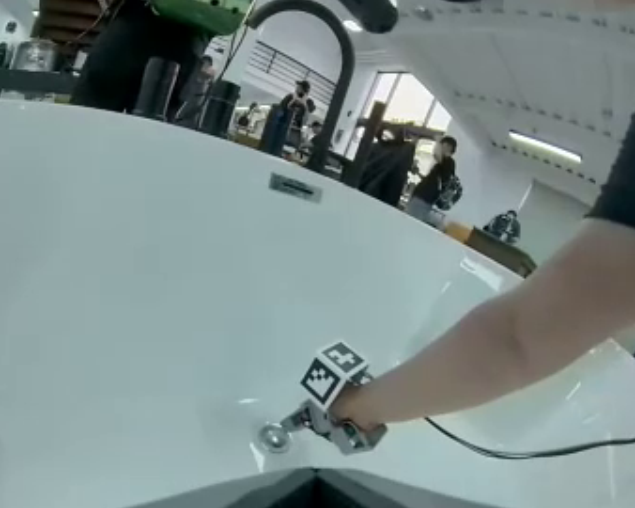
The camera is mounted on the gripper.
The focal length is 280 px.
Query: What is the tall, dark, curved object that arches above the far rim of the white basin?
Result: A black faucet
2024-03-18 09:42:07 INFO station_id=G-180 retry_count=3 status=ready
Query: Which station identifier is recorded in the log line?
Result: G-180
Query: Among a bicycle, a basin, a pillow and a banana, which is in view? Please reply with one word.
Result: Basin
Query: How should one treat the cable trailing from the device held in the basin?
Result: Keep it slack and clear of the moving arm so that it does not snag or pull.
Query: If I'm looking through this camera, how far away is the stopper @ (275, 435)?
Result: 0.435 m.
